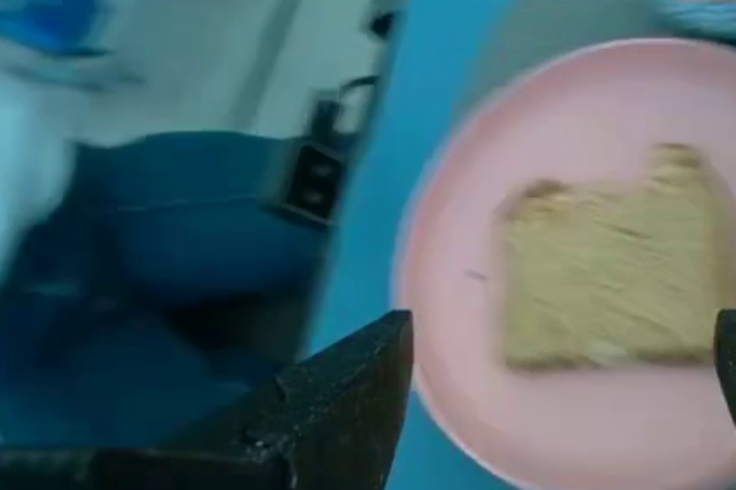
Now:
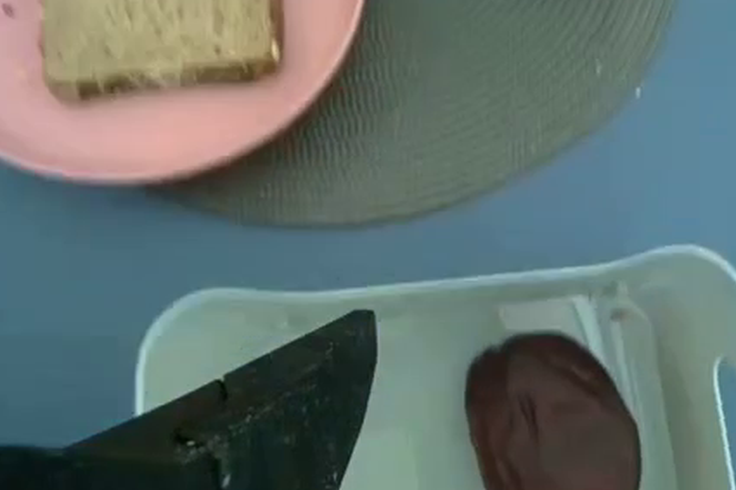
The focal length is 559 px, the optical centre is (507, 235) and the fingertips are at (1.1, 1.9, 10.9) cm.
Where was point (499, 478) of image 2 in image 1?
out of view
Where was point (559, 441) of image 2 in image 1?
out of view
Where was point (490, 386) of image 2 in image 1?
out of view
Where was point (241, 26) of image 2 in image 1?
[695, 302]
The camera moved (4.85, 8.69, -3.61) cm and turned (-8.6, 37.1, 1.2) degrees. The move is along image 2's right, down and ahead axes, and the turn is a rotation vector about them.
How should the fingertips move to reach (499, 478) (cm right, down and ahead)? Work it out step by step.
Match in image 1: out of view, so can't triangulate
Depth ≈ 19.4 cm
Right of the camera = (x - centre x) · depth / focal length = (499 - 507) · 19.4 / 559 = -0.3 cm
Down from the camera = (y - centre y) · depth / focal length = (478 - 235) · 19.4 / 559 = 8.4 cm
From the fingertips = (right, down, depth) - fingertips = (-0.3, 8.4, 19.4) - (1.1, 1.9, 10.9) = (-1.4, 6.5, 8.5) cm
Between the fingers? no
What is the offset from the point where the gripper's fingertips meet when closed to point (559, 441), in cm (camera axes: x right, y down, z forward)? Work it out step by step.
Match in image 1: out of view, so can't triangulate
Depth ≈ 18.1 cm
Right of the camera = (x - centre x) · depth / focal length = (559 - 507) · 18.1 / 559 = 1.7 cm
Down from the camera = (y - centre y) · depth / focal length = (441 - 235) · 18.1 / 559 = 6.7 cm
From the fingertips = (right, down, depth) - fingertips = (1.7, 6.7, 18.1) - (1.1, 1.9, 10.9) = (0.6, 4.8, 7.2) cm
Between the fingers? no
